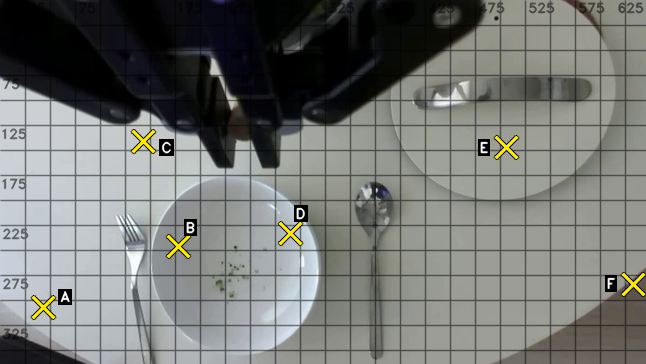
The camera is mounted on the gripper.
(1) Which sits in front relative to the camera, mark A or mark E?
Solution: mark E
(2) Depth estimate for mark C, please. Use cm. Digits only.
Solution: 47
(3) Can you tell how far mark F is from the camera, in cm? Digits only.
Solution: 99
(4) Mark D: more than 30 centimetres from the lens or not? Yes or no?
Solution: yes
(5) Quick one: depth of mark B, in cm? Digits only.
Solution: 43
